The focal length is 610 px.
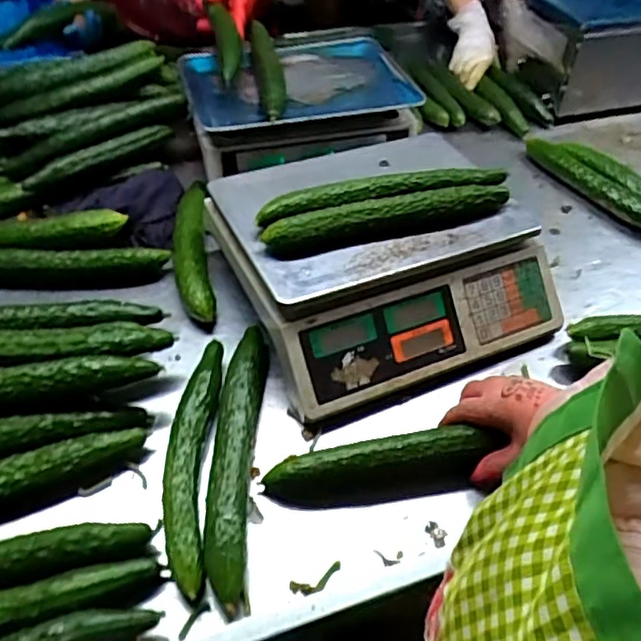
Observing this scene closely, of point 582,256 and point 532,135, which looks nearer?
point 582,256

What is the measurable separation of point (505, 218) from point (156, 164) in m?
0.442

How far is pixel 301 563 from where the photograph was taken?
516 millimetres

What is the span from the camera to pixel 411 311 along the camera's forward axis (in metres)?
0.627

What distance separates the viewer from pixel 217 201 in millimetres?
659

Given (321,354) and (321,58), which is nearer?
(321,354)

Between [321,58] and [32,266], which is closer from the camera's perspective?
[32,266]

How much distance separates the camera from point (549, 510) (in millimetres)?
241

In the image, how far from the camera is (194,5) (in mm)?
865

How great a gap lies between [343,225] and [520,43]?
59.8 cm

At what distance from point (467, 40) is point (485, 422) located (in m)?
0.683

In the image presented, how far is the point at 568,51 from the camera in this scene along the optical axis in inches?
34.99

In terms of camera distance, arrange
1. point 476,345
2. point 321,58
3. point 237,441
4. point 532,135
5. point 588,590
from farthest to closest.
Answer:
point 532,135, point 321,58, point 476,345, point 237,441, point 588,590

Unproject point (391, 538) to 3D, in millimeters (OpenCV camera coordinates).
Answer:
(62, 190, 534)

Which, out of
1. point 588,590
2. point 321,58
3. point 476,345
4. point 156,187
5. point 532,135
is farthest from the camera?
point 532,135

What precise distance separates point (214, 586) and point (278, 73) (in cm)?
57.7

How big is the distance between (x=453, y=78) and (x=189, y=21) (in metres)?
0.416

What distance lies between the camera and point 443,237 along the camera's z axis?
643 millimetres

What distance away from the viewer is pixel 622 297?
74.8 cm

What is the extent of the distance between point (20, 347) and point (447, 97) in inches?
26.56

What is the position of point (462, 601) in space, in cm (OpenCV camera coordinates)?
(5.9, 11.7, 25.5)

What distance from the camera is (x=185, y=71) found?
796mm

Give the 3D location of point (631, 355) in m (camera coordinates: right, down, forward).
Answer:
(0.117, 0.013, 0.231)
